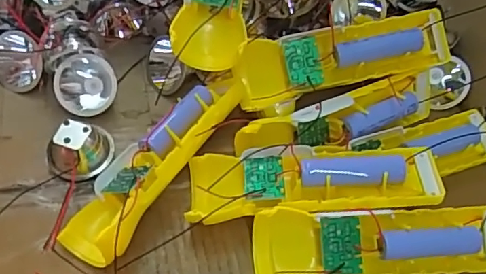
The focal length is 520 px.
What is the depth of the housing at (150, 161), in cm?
33.9
